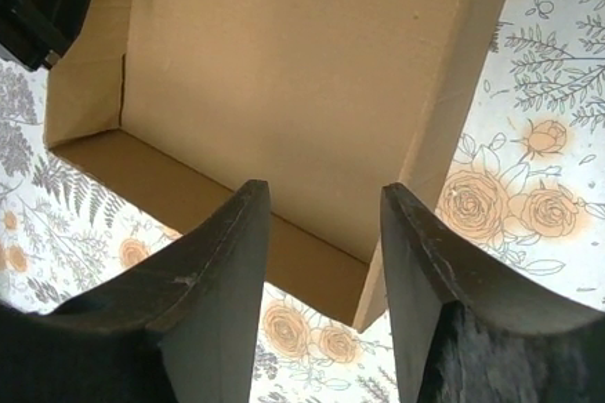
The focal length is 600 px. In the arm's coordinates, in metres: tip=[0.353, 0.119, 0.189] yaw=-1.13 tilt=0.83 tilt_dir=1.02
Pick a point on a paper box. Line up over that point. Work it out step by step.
Paper box: at (275, 61)
Going straight down, the gripper lands at: (513, 87)
Error right in the picture: about -0.142 m
Error up in the picture: about 0.006 m
Picture right, in the arm's axes = (cos(yaw), sin(yaw)) = (cos(-1.13), sin(-1.13)) = (0.427, -0.904)
Picture up, in the arm's axes = (-sin(yaw), cos(yaw)) = (0.904, 0.427)
Move = error right * picture right + error up * picture up = -0.142 * (0.427, -0.904) + 0.006 * (0.904, 0.427) = (-0.055, 0.131) m
Goal = tip + move = (0.353, 0.119) + (-0.055, 0.131) = (0.298, 0.250) m
Length of the move = sqrt((-0.055)^2 + 0.131^2) = 0.142 m
Lined up already (within 0.02 m)? 0.142 >= 0.02, so no
